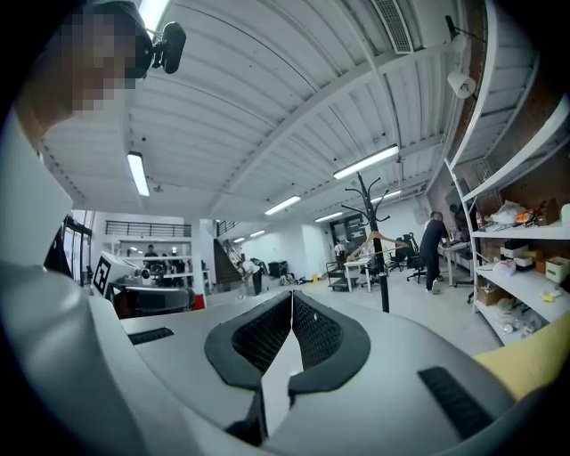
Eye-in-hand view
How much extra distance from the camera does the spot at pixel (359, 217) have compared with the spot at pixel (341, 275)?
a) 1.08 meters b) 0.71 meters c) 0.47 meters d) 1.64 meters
d) 1.64 meters
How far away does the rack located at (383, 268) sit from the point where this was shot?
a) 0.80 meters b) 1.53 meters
a) 0.80 meters
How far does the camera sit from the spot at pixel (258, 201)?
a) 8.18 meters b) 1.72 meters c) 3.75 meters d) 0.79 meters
c) 3.75 meters
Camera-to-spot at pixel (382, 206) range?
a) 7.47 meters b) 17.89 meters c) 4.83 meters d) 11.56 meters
c) 4.83 meters
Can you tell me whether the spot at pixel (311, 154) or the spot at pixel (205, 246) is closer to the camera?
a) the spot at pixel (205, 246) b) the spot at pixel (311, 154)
b) the spot at pixel (311, 154)
